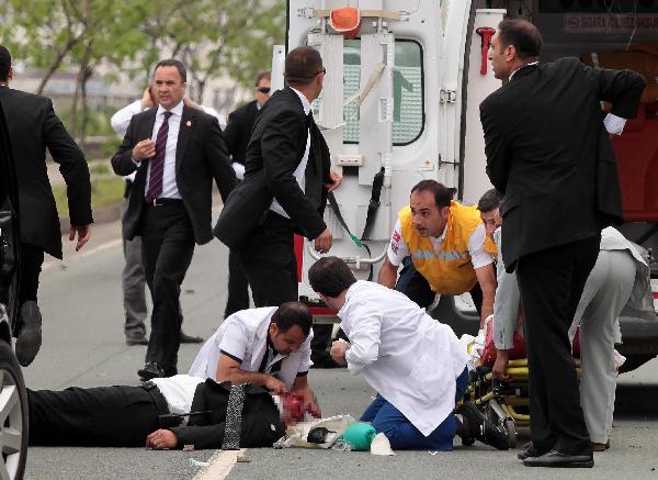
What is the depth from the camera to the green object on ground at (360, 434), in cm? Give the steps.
Opposite edges: (340, 436), (374, 436)
Real size across the view ≈ 15.4 cm
Size in pixels = 374 − 340 = 34 px
Focal length ≈ 4000 px
Distance = focal length × real size / size in pixels = 4000 × 15.4 / 34 = 1811.8 cm
